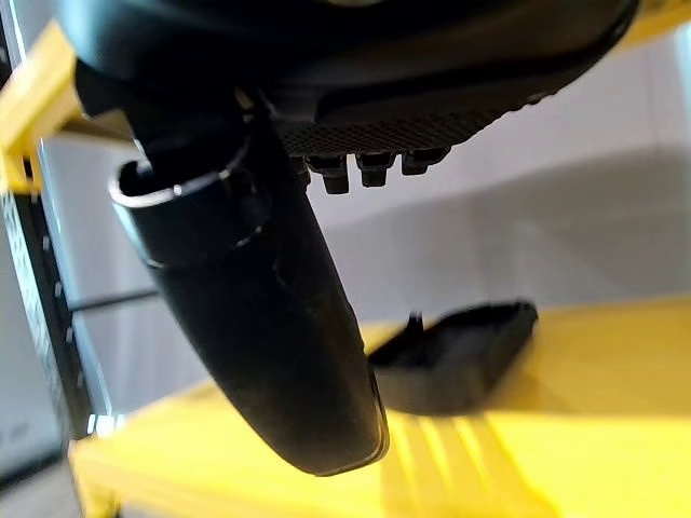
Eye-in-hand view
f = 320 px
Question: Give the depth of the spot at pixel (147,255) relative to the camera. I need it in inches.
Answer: 2 in

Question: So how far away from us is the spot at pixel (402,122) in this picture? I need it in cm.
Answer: 7 cm

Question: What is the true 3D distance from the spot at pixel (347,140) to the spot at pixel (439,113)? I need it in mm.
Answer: 22 mm

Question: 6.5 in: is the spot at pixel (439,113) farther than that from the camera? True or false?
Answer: false

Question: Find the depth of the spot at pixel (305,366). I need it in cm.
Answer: 7 cm

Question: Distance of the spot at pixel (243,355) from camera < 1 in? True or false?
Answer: false

